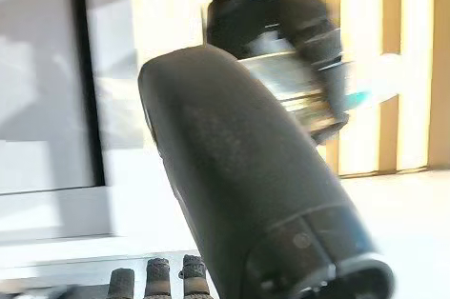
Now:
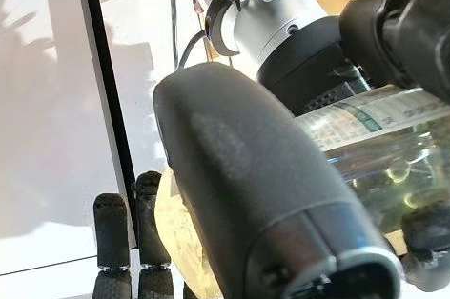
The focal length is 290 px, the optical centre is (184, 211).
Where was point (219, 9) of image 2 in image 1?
out of view
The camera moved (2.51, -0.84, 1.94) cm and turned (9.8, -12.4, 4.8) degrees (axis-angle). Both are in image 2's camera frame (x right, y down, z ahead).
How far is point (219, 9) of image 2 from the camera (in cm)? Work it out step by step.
In image 1: out of view, so can't triangulate
Estimated depth ≈ 18.1 cm
